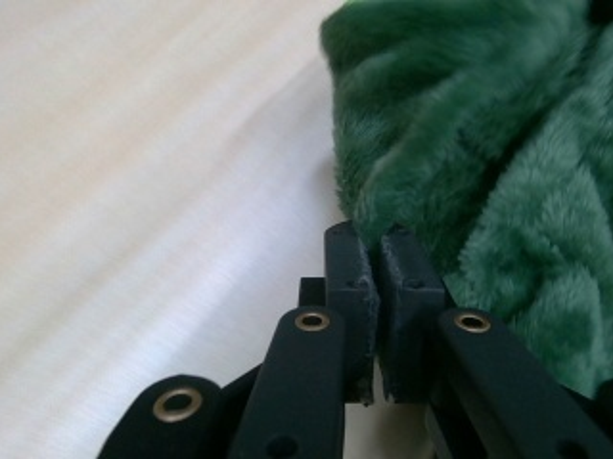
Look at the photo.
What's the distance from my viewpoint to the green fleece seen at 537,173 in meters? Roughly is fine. 0.09
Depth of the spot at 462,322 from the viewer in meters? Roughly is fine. 0.07
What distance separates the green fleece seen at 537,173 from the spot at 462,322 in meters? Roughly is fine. 0.05
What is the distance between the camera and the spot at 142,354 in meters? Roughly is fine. 0.14
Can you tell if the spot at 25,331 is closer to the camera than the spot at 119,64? Yes.
